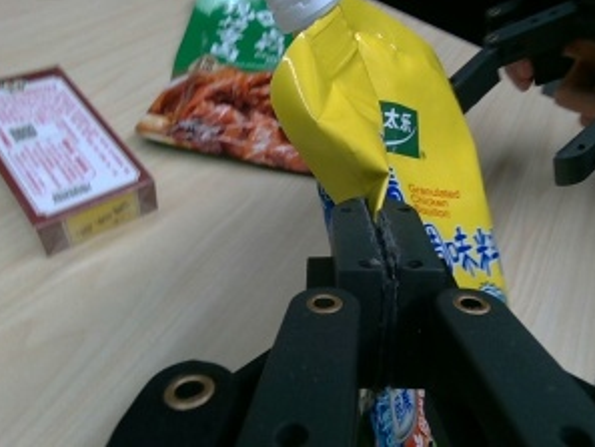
Suppose the picture is rotated 270 degrees counterclockwise. Is the box at (x=81, y=181) then in the bottom or top half? Return JSON. Answer: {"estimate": "top"}
Suppose you stand behind the camera facing the same way. Which shoulder, left or right, is the box at (x=81, y=181) closer to? Return JSON. Answer: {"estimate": "left"}
